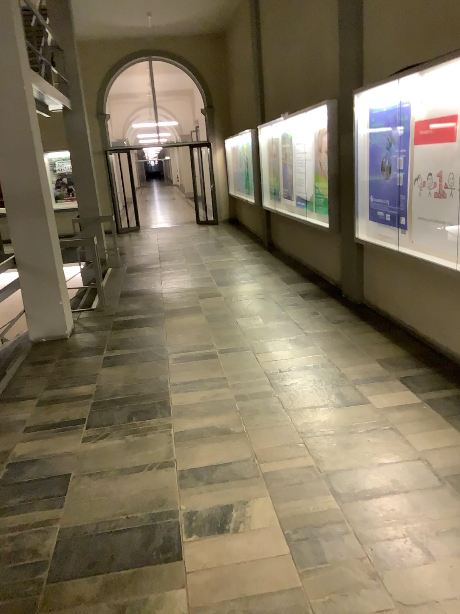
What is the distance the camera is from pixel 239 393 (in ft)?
12.1

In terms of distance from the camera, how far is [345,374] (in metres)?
3.87

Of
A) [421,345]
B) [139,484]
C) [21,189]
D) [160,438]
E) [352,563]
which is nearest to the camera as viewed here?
[352,563]

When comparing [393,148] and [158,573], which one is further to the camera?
[393,148]

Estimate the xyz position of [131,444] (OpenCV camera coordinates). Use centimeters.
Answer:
(-60, 88, 312)

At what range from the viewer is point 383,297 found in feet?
16.4

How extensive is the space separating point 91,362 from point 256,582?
288cm

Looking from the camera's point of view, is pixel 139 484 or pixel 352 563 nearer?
pixel 352 563

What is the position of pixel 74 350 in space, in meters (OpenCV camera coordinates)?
(-1.47, 0.47, 4.82)

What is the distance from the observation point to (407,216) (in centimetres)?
434

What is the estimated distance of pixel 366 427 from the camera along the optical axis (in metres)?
3.09

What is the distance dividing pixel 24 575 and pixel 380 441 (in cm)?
194

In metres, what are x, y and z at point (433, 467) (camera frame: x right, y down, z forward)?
(1.07, 0.87, 2.65)

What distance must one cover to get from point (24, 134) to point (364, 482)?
429 centimetres

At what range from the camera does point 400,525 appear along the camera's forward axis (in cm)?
226

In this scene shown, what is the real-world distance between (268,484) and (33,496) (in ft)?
4.07

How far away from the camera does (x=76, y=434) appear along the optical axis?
129 inches

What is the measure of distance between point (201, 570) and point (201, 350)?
2.56m

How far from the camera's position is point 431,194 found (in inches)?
155

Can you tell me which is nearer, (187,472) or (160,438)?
(187,472)

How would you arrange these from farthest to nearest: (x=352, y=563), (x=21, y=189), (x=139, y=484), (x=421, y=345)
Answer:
1. (x=21, y=189)
2. (x=421, y=345)
3. (x=139, y=484)
4. (x=352, y=563)

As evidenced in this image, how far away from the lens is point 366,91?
4699 mm

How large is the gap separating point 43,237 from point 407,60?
3.62 m
